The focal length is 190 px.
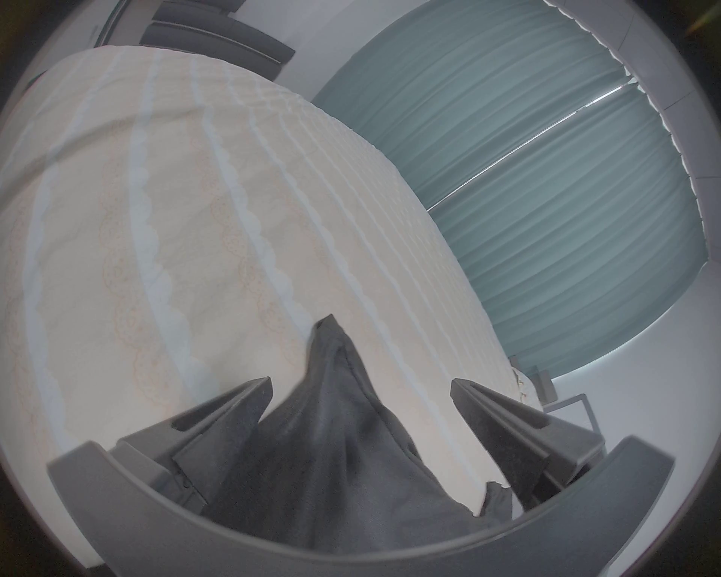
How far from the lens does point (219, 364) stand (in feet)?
0.276

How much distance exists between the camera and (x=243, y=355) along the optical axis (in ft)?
0.315

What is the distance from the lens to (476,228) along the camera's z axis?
1.127 meters

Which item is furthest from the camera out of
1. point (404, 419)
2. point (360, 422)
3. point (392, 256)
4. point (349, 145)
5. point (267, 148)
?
point (349, 145)

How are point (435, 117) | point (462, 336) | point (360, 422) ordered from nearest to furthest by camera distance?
point (360, 422) < point (462, 336) < point (435, 117)

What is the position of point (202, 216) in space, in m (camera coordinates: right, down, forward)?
(-0.110, -0.050, 0.108)

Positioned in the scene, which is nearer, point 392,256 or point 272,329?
point 272,329

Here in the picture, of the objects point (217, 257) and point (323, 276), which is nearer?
point (217, 257)

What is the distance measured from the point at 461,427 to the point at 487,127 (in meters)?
1.518

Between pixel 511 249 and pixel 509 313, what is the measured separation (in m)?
0.448

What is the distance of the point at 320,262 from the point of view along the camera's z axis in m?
0.178

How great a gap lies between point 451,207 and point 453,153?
37.5 cm

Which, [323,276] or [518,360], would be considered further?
[518,360]

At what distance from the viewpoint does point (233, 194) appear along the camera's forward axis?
0.444ft

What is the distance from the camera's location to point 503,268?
1105mm

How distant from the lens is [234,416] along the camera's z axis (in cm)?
6.1

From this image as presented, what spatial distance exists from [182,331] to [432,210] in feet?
4.693

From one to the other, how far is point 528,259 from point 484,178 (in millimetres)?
581

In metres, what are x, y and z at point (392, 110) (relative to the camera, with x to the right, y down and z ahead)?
(0.244, -1.347, 1.141)

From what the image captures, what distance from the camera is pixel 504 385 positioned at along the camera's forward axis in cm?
59.2

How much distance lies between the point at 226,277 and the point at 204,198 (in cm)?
6.9

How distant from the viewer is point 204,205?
0.111m

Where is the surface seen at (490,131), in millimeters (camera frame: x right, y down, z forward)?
(818, -983, 857)
